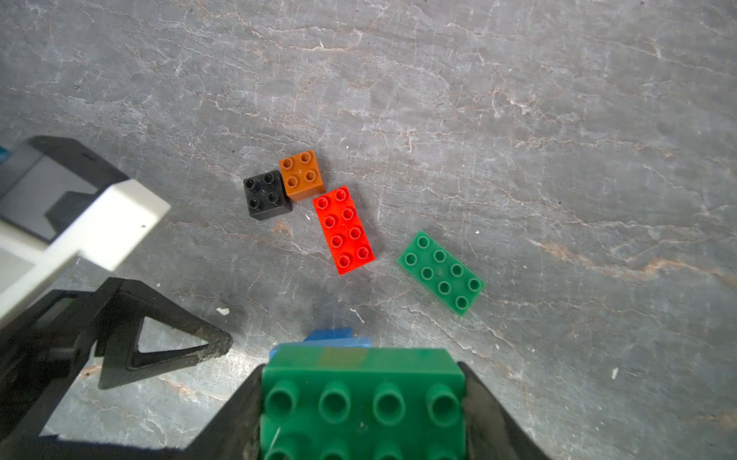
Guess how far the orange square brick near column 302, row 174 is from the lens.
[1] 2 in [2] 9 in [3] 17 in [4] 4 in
2
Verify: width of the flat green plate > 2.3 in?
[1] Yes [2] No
2
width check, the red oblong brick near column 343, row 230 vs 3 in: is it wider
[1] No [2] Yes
1
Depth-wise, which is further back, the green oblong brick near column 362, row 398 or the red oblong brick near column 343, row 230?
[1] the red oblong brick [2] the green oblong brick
1
